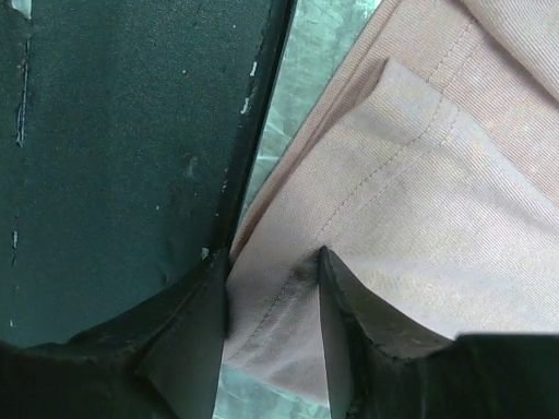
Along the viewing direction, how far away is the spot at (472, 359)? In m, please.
0.033 m.

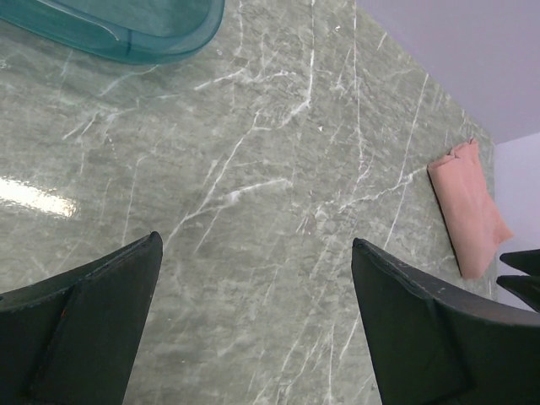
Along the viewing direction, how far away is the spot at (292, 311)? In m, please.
0.408 m.

